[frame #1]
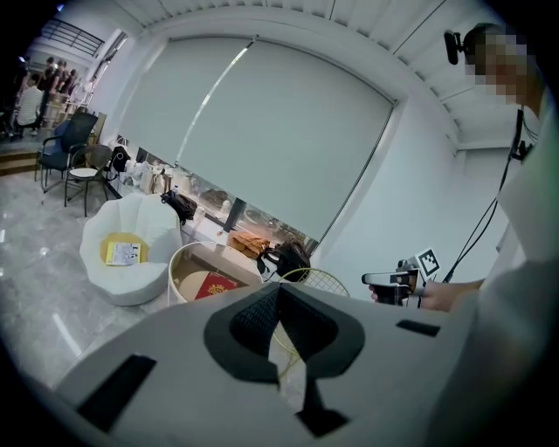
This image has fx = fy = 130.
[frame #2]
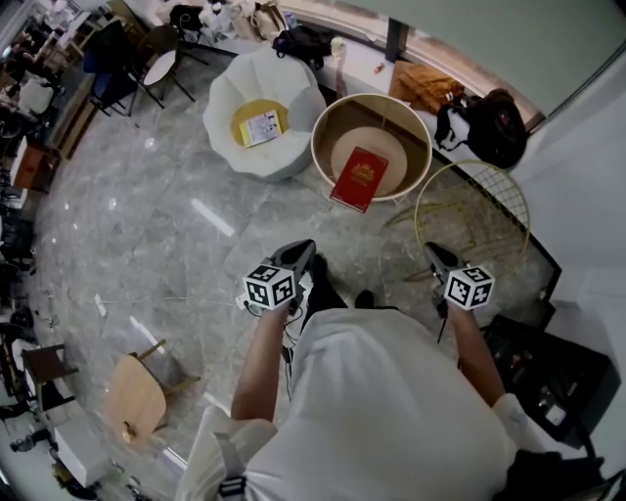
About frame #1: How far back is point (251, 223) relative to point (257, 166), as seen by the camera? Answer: approximately 0.441 m
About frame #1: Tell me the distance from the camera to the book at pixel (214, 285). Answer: approximately 0.592 m
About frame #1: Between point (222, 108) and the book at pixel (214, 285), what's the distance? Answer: approximately 1.531 m
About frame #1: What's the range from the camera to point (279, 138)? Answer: approximately 1.077 m
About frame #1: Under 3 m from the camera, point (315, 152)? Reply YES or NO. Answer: YES
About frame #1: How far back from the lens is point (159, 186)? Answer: approximately 1.086 m
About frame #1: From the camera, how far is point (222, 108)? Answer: approximately 1.018 m
